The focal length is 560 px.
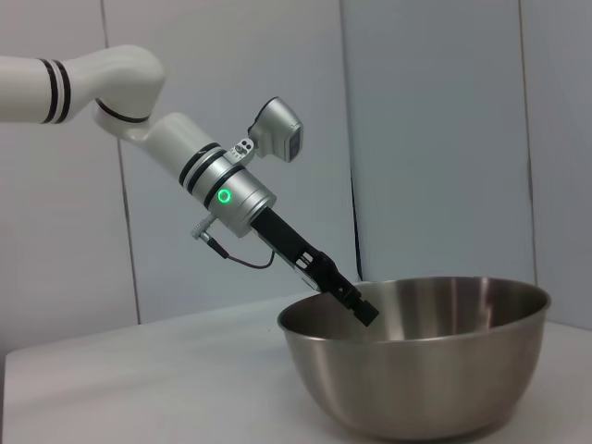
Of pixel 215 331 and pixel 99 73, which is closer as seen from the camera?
pixel 99 73

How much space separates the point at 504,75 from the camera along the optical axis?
70.3 cm

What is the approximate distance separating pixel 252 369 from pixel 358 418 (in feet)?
0.759

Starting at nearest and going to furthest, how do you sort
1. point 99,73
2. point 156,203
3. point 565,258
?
point 99,73 < point 565,258 < point 156,203

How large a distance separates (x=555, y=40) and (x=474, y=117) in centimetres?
15.0

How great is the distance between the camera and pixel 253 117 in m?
0.944

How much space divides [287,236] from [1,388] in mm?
488

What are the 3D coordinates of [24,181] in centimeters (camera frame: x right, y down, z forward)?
(-39.0, -5.8, 79.4)

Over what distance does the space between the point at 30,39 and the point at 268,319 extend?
0.518 metres

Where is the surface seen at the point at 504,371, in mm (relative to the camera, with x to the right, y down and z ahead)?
(139, 102, 388)

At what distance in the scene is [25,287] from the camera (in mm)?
803

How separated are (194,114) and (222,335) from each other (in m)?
0.357

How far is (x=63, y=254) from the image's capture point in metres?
0.823

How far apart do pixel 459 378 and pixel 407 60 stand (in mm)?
599

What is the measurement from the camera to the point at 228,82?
0.919m

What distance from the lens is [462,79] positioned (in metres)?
0.767

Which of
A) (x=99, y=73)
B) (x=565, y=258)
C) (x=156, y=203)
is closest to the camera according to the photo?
(x=99, y=73)

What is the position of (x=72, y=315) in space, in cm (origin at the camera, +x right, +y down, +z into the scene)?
(-33.9, 13.7, 83.4)

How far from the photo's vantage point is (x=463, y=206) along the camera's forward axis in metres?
0.802

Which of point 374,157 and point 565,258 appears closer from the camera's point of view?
point 565,258

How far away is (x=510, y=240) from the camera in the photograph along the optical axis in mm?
736

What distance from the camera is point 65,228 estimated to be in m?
0.822
